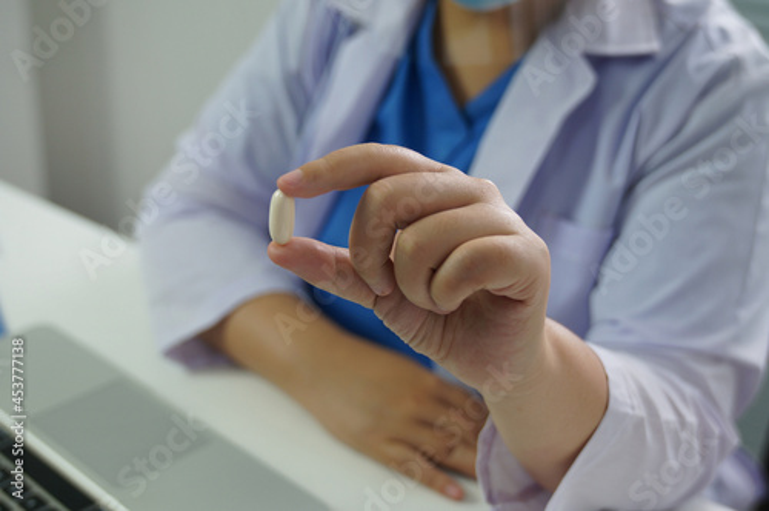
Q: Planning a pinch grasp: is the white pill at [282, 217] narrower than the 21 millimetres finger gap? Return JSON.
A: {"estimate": true}
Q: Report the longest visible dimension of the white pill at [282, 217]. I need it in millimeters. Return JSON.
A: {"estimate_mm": 18}
